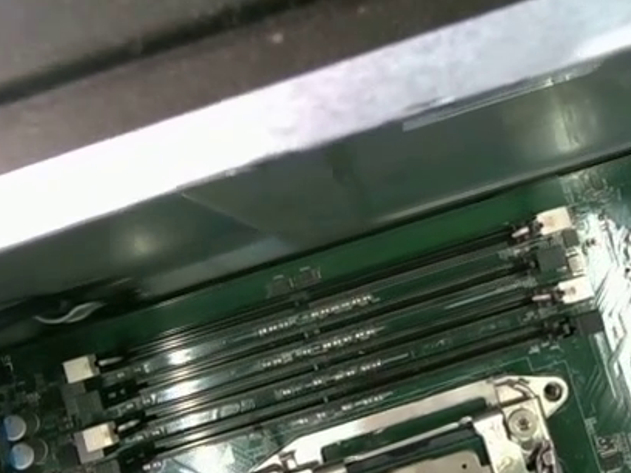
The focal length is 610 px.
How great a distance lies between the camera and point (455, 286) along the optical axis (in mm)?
185

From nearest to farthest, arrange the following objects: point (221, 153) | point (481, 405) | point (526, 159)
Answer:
point (221, 153) → point (526, 159) → point (481, 405)

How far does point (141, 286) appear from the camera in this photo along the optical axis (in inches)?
7.61

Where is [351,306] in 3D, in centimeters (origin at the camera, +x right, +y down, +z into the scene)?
(1.1, 2.2, 18.9)

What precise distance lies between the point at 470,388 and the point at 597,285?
0.051 metres

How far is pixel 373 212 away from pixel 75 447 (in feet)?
0.396

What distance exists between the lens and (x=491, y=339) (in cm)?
18.2

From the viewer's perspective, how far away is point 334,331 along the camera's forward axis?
0.619 ft

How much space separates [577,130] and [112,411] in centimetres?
15.2

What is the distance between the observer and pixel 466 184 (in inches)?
6.75

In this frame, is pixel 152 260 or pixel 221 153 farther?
pixel 152 260

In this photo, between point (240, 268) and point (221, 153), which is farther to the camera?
point (240, 268)

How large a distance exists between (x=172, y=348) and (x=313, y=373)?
45 millimetres

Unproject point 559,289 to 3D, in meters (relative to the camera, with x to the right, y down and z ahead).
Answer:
(0.070, 0.015, 0.169)

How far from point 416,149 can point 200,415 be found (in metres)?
0.122

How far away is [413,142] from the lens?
0.340ft

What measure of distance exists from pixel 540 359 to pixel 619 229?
0.047m

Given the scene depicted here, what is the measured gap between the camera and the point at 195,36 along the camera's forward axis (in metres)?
0.045

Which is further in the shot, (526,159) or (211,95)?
(526,159)

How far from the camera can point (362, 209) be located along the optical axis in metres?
0.161

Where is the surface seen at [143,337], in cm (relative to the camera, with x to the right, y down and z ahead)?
(-5.4, 3.2, 19.8)

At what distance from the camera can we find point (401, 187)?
0.145 meters

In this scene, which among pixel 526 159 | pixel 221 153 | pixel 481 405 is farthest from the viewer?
pixel 481 405
